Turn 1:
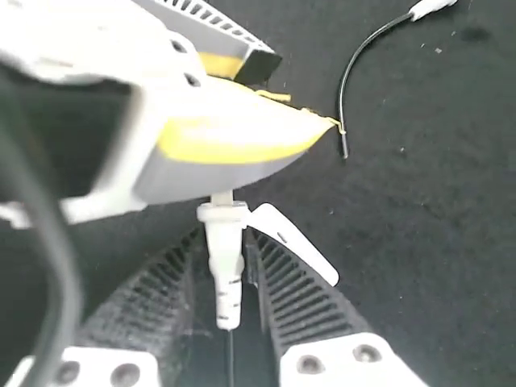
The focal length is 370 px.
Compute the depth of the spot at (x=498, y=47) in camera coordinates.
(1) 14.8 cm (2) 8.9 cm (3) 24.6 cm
(3)
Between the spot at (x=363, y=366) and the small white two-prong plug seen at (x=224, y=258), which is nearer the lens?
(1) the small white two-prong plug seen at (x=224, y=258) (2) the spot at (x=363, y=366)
(2)
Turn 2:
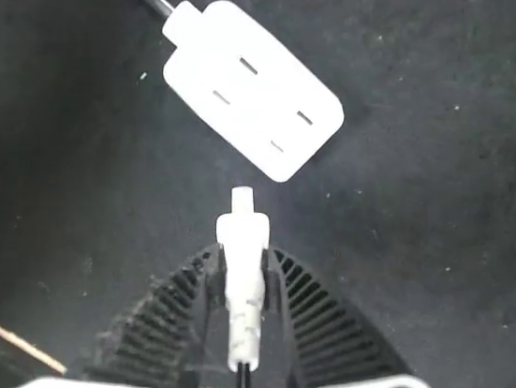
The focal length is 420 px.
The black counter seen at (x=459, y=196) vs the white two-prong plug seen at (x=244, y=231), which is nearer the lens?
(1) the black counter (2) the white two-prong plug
(2)
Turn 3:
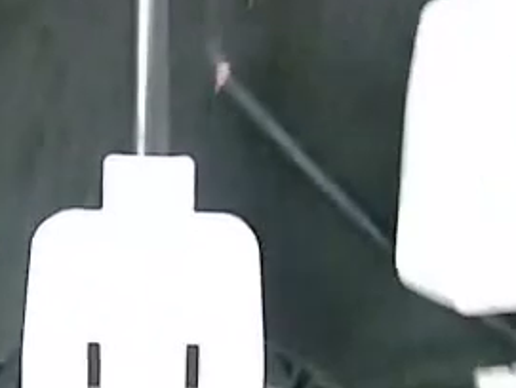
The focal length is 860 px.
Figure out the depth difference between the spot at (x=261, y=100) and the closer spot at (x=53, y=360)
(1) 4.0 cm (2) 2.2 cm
(1)
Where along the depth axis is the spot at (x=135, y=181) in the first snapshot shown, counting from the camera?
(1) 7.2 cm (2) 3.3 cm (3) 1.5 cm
(1)
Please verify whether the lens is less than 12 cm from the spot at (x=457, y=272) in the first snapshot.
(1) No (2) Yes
(1)
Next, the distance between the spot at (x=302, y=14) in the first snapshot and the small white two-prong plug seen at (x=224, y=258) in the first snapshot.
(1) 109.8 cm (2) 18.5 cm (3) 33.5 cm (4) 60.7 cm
(2)
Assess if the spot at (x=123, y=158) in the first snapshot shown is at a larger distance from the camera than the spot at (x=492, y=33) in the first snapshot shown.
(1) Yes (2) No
(2)
